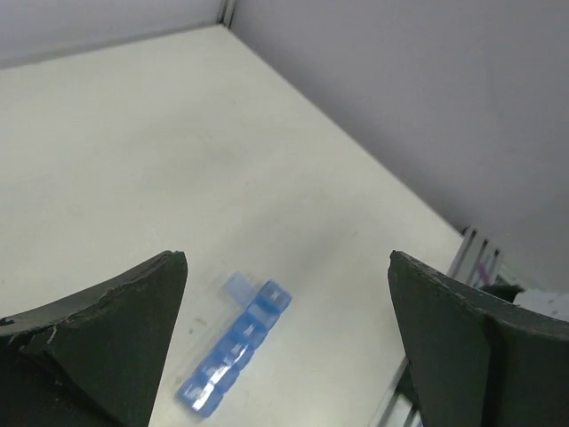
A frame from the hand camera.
lens-to-spot at <301, 358> distance - 43.5 centimeters.
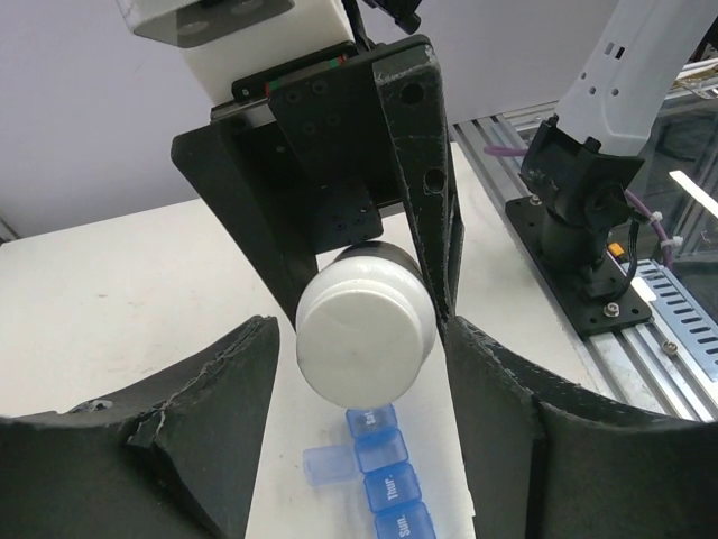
lens-to-spot at <534, 330> distance - 41.3 centimeters.
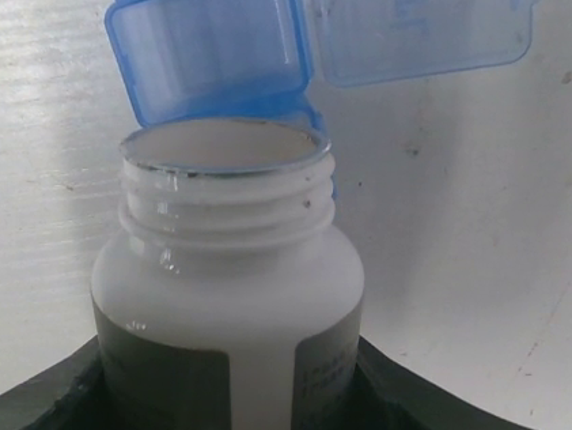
lens-to-spot at <42, 280> distance - 15.4 centimeters.
